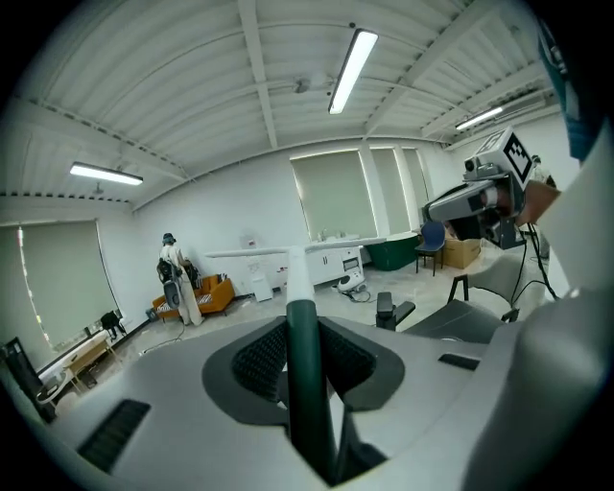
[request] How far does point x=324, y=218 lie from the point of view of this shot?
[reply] 312 centimeters
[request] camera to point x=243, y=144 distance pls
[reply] 239 centimeters
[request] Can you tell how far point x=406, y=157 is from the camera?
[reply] 323 centimeters
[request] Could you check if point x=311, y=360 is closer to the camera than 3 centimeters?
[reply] no
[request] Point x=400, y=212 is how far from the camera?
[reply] 333 centimeters
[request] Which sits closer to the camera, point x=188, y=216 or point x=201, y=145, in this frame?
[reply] point x=201, y=145
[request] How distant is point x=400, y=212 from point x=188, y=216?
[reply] 516 centimeters
